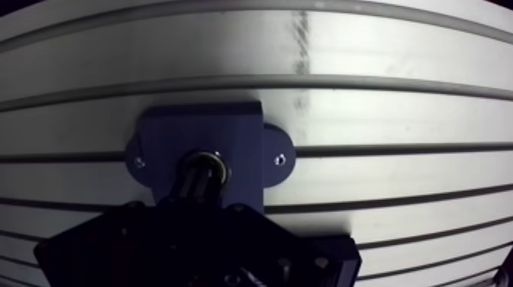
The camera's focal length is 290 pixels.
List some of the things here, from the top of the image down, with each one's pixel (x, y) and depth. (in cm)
1. dark blue mounting block: [258, 155]; 17.7 cm
2. metal ring: [215, 156]; 17.4 cm

